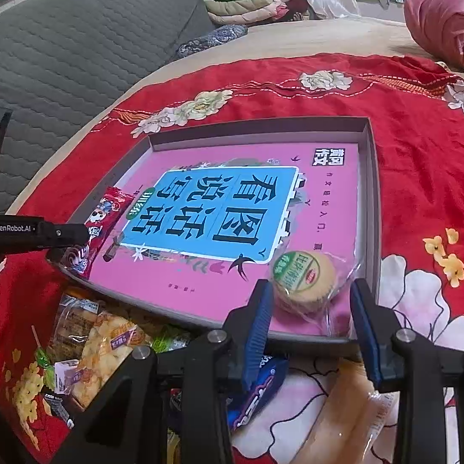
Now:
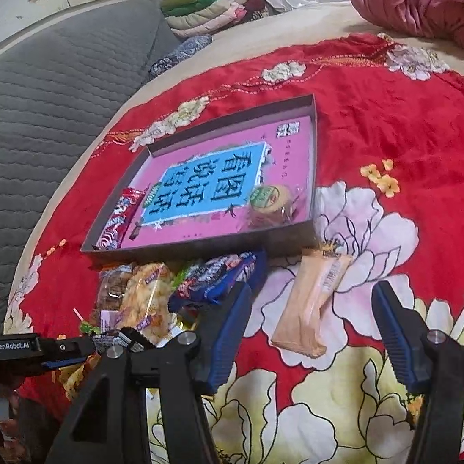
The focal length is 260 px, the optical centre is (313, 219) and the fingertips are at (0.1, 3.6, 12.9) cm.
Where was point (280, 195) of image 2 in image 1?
[321, 274]
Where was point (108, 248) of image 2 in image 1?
[75, 268]
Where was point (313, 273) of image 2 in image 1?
[356, 405]
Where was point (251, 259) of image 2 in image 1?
[269, 375]
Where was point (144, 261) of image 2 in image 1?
[114, 307]
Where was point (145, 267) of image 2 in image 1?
[113, 319]
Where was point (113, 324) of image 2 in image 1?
[69, 383]
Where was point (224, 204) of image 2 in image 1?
[231, 252]
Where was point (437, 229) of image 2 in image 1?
out of view
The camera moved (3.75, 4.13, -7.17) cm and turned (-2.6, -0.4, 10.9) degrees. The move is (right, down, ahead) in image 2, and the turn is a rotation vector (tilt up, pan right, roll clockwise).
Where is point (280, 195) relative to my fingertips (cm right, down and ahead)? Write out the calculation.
Match in image 1: (321, 274)
Lens distortion: small
With the camera's turn undone = (321, 274) rotated by (2.6, 0.4, -10.9) degrees = (332, 259)
Parallax in y = 259 - 195 = 64 px
Pixels from centre = 259 - 219 = 40 px
Depth = (focal length * move down - pixels from centre * move ahead) / parallax = (260 * 4.13 - 40 * (-7.17)) / 64 = (1073.8 - (-286.8)) / 64 = 1360.6 / 64 = 21.3 cm
Right of the camera = (x - centre x) * depth / focal length = (280 - 313) * 21.3 / 260 = -2.7 cm
Down from the camera = (y - centre y) * depth / focal length = (195 - 219) * 21.3 / 260 = -2.0 cm
Offset = (right, down, depth) - fingertips = (-2.7, -2.0, 21.3) - (0.1, 3.6, 12.9) = (-2.8, -5.6, 8.4) cm
Between the fingers? no
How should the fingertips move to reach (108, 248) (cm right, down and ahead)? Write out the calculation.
Match in image 1: (75, 268)
Lens distortion: too large to triangulate
Depth by eye ~ 23.6 cm
Right of the camera ~ -24.4 cm
Down from the camera ~ 3.4 cm
Offset = (right, down, depth) - fingertips = (-24.4, 3.4, 23.6) - (0.1, 3.6, 12.9) = (-24.5, -0.2, 10.7) cm
Between the fingers? no
